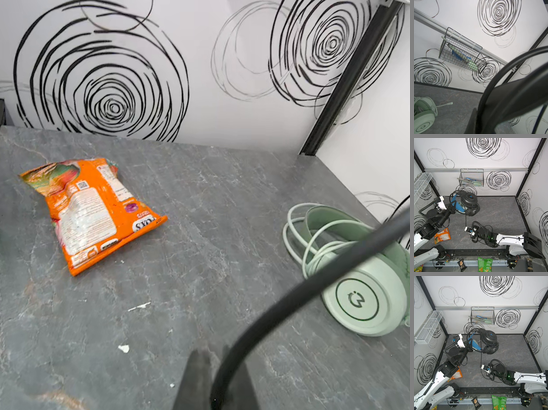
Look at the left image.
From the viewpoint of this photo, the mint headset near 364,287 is 366 mm away.
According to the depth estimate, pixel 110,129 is 617 mm from the camera.
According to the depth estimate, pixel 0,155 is 431 mm from the camera.
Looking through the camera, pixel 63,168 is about 385 mm away.
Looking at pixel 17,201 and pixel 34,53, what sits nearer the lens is pixel 17,201.
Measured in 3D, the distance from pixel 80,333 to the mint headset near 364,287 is 323 mm.
